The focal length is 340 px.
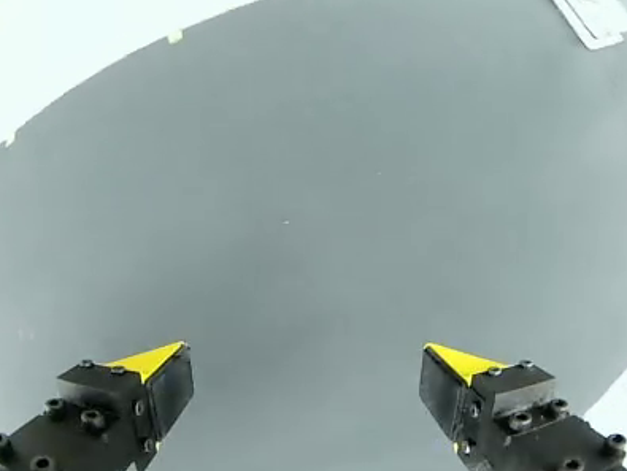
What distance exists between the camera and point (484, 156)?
329 mm

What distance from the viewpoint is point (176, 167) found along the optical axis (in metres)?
0.314

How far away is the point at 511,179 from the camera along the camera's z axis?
32.8cm

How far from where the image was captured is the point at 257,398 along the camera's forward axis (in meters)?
0.300

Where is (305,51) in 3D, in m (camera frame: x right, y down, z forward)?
(-0.008, -0.201, 0.329)

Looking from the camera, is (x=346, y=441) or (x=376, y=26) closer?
(x=346, y=441)

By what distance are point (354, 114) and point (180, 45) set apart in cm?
22.0

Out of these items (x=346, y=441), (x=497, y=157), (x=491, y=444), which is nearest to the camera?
(x=491, y=444)

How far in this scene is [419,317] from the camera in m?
0.312

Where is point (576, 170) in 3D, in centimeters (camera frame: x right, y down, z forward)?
(34.7, -8.5, 33.5)

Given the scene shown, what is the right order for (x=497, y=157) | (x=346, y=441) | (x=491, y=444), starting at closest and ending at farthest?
(x=491, y=444)
(x=346, y=441)
(x=497, y=157)

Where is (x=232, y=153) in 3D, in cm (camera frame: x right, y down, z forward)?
(-7.9, -8.1, 31.7)

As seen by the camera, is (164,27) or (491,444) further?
(164,27)

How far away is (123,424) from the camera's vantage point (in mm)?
57

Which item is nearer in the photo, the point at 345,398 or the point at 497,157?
the point at 345,398

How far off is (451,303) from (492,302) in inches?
2.03

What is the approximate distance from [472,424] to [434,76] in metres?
0.358

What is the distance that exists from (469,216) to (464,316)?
10.3cm

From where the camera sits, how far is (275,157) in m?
0.319

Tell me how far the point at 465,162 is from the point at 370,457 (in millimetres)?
331

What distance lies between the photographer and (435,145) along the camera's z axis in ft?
1.072

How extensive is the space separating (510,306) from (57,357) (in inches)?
20.50

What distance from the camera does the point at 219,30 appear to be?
0.327m
